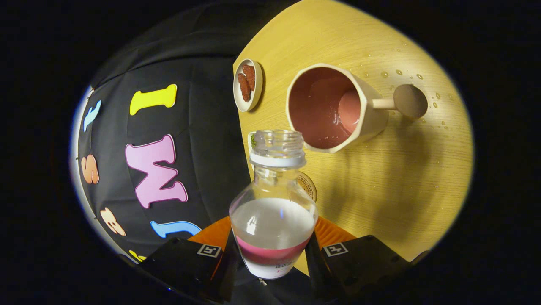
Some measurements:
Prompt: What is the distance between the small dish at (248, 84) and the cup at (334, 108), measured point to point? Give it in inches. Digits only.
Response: 12.7

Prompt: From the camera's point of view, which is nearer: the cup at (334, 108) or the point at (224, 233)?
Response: point at (224, 233)

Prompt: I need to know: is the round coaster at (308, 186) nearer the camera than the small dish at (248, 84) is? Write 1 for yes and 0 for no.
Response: 1

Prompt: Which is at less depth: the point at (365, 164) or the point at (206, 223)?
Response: point at (365, 164)

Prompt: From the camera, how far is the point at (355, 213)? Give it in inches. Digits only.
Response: 7.8

